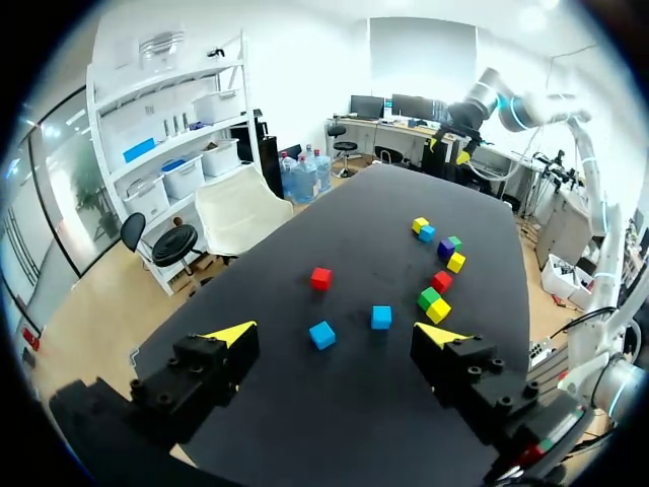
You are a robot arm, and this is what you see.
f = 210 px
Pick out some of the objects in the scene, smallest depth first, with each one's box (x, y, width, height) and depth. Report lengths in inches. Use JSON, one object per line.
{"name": "blue cube", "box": [309, 321, 27, 29], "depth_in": 12.3}
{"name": "blue cube", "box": [371, 306, 21, 24], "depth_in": 13.1}
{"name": "yellow cube", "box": [426, 298, 25, 27], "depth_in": 13.2}
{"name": "green cube", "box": [417, 287, 24, 24], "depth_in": 14.1}
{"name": "red cube", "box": [431, 271, 21, 23], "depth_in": 15.0}
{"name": "red cube", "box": [311, 268, 22, 23], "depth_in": 15.7}
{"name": "yellow cube", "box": [447, 252, 18, 22], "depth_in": 16.6}
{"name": "blue cube", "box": [419, 225, 16, 17], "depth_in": 20.0}
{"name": "white storage bin", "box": [193, 89, 52, 35], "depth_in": 41.4}
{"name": "white storage bin", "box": [162, 155, 43, 44], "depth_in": 42.5}
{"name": "white chair", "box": [196, 164, 97, 100], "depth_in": 50.0}
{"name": "white storage bin", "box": [202, 139, 38, 38], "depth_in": 51.6}
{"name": "large water bottle", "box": [314, 149, 17, 44], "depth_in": 85.1}
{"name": "black stool", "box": [328, 125, 30, 54], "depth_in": 99.8}
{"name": "computer monitor", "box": [350, 95, 34, 25], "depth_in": 107.8}

